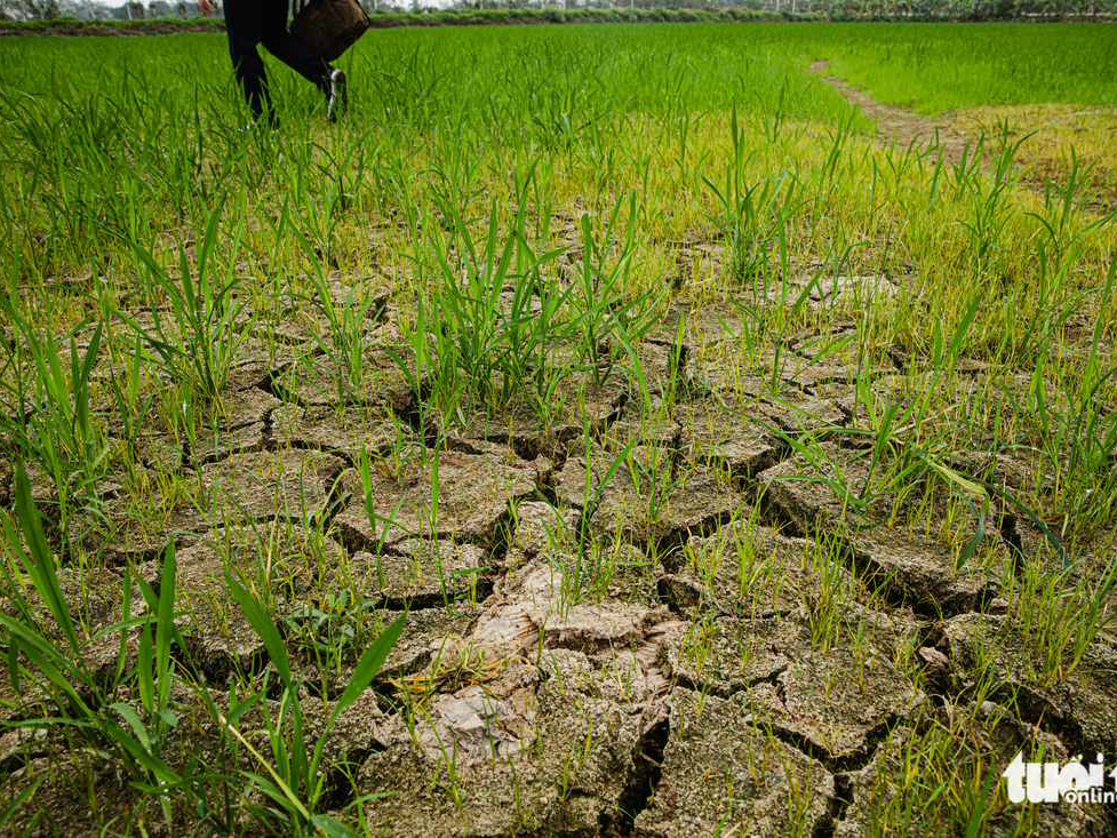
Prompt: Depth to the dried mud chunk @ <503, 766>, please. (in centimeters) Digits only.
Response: 49.3

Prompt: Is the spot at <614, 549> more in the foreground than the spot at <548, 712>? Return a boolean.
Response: false

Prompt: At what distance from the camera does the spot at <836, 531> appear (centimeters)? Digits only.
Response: 66.4

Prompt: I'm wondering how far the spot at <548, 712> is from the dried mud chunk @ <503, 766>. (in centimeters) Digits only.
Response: 4.7

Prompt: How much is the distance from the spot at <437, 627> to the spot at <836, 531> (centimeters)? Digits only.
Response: 34.3

